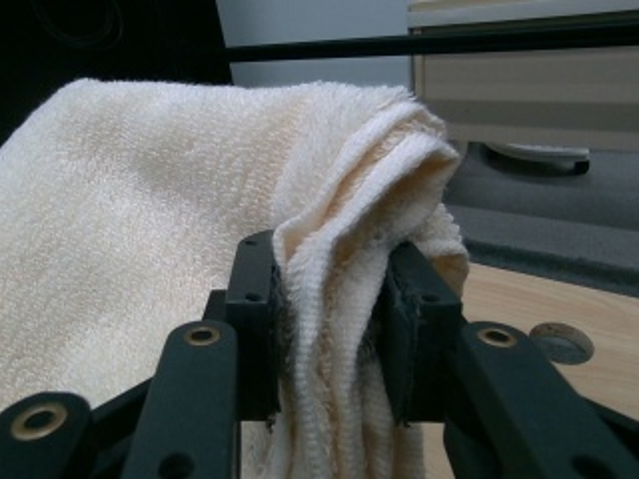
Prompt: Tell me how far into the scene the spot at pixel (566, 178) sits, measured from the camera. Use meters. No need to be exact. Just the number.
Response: 1.7

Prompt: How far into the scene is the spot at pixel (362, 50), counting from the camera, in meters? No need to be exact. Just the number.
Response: 1.1

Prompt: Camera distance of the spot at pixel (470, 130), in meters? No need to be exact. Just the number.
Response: 1.4

